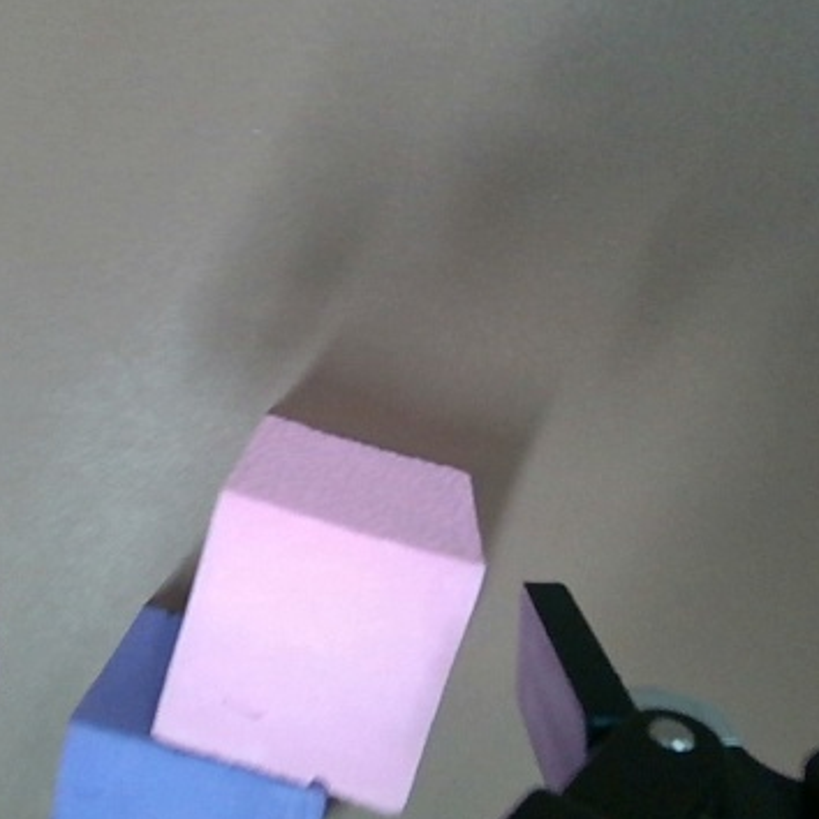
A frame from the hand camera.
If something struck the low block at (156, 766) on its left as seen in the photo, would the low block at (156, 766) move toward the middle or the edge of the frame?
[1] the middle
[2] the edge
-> 1
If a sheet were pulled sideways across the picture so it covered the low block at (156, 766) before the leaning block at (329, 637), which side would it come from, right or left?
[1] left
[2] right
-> 1
